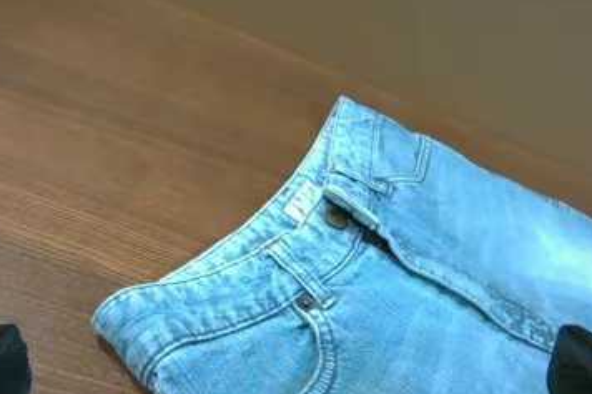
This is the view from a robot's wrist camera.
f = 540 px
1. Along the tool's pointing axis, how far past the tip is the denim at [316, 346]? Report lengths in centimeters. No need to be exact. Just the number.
14
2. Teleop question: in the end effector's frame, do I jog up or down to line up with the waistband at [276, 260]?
down
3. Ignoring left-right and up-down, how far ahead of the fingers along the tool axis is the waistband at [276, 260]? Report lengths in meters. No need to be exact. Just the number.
0.19
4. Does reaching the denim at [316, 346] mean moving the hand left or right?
right
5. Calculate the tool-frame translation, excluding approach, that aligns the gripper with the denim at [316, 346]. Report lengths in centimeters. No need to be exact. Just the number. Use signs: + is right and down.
(1, 14)
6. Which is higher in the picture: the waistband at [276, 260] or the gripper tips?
the waistband at [276, 260]
